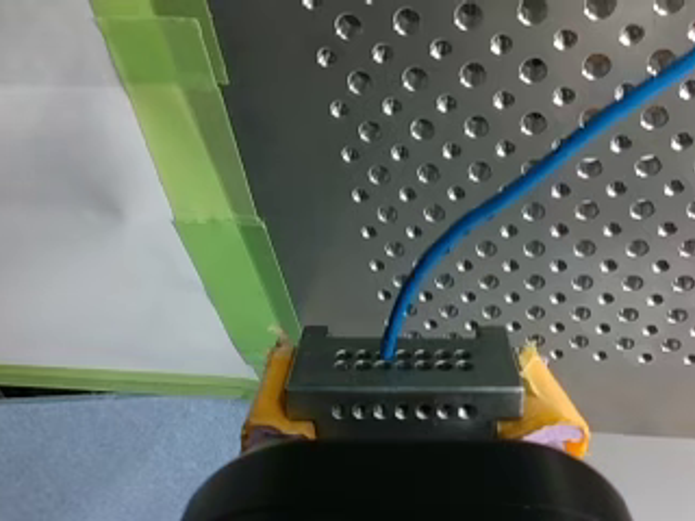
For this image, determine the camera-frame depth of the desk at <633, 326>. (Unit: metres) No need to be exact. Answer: 0.29 metres
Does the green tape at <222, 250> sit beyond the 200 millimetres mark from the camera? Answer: yes
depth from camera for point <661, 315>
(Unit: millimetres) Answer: 285 millimetres
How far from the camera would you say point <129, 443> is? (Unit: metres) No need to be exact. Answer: 0.48 metres
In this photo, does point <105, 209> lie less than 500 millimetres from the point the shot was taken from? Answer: yes
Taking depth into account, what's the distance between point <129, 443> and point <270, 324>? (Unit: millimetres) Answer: 195 millimetres
